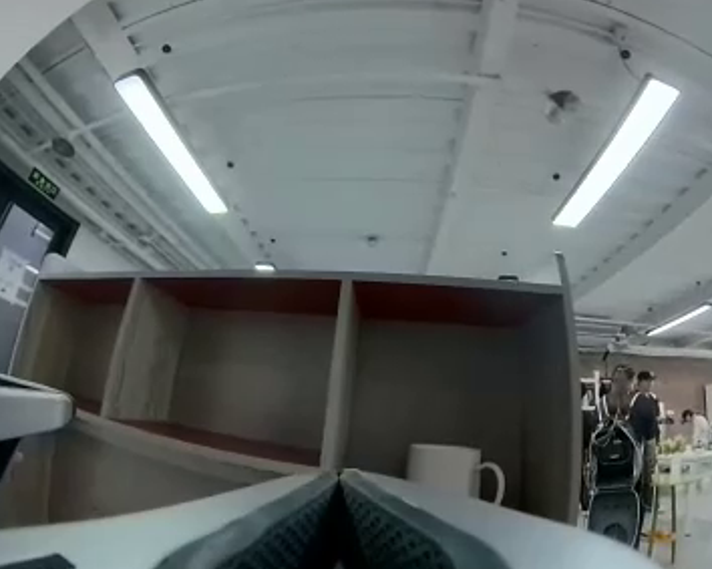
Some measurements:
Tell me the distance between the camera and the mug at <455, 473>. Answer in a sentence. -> The mug at <455, 473> sits 0.27 meters from the camera.
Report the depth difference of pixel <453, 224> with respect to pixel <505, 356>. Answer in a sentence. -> The front-to-back separation from pixel <505, 356> back to pixel <453, 224> is 2.26 meters.
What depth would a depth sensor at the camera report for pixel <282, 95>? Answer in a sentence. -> In camera coordinates, pixel <282, 95> has a depth of 1.82 meters.
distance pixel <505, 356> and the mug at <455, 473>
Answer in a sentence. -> The distance of pixel <505, 356> from the mug at <455, 473> is about 0.20 meters.
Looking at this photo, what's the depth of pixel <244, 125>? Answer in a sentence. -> Pixel <244, 125> has a depth from the camera of 2.04 meters.
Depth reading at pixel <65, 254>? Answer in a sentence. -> The estimated depth of pixel <65, 254> from the camera is 2.54 meters.
